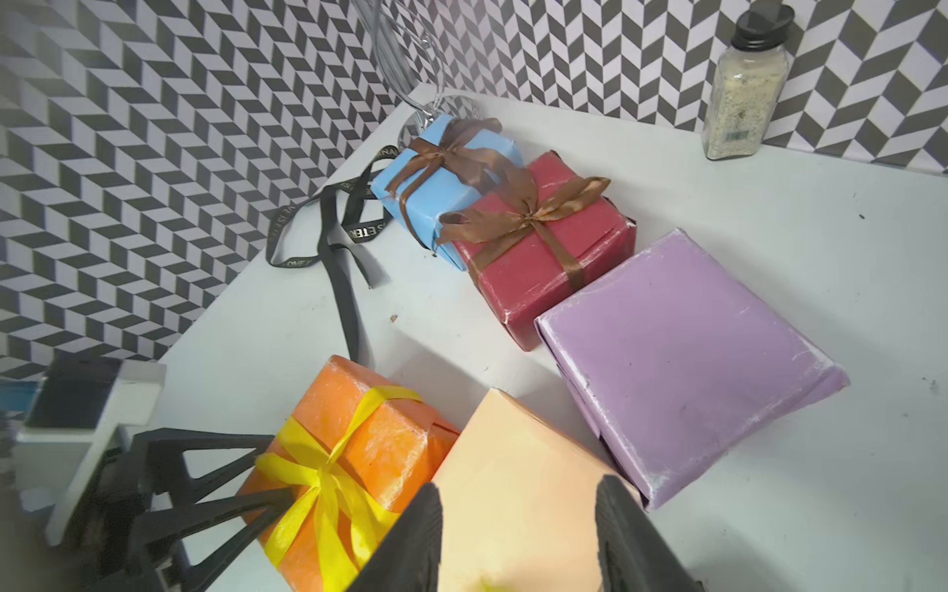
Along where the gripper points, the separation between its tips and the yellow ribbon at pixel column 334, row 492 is 95 millimetres.
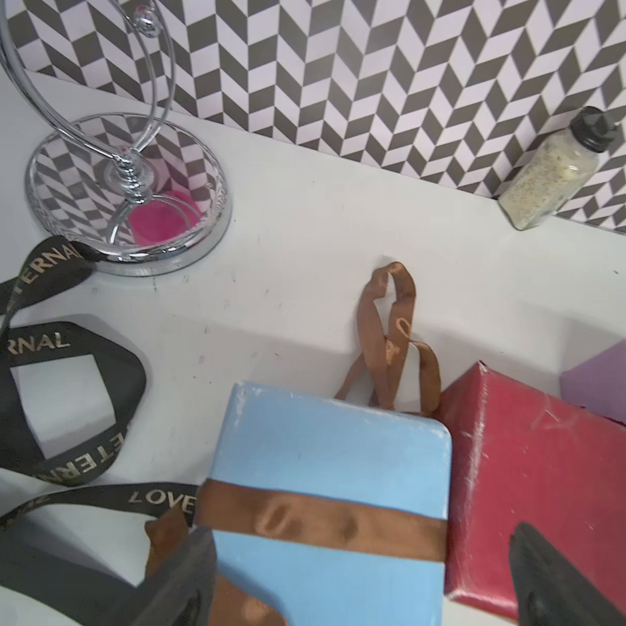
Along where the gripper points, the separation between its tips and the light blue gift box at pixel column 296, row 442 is 85 millimetres.
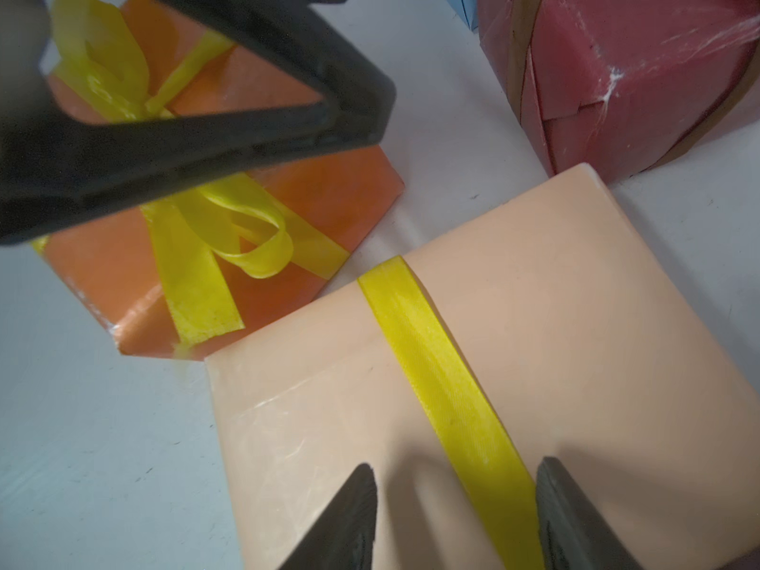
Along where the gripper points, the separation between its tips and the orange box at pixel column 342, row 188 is 104 millimetres.
